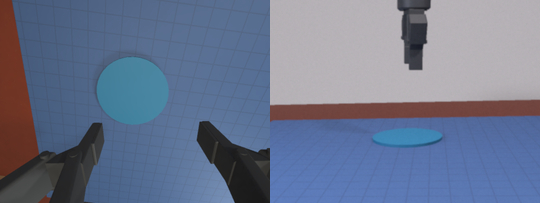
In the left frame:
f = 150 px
### Tell me the sideways distance I'd have to cover to line up with the coaster.
It comes to 0.6 inches to the left.

### Distance from the jaw tips to the coaster along the approach axis?
About 4.0 inches along the axis.

